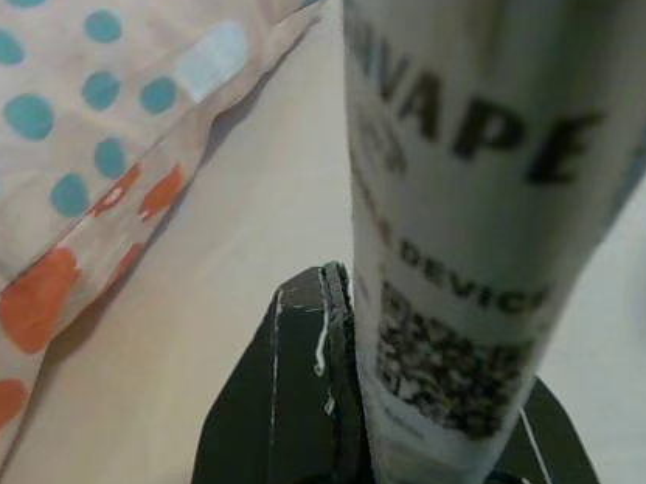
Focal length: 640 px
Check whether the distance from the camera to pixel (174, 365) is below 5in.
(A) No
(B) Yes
A
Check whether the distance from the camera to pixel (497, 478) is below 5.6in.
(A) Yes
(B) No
A
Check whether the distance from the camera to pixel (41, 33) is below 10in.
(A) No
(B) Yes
B
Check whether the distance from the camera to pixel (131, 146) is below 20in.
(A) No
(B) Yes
B
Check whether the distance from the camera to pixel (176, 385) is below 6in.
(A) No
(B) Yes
A
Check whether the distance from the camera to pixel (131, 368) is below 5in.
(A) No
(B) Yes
A
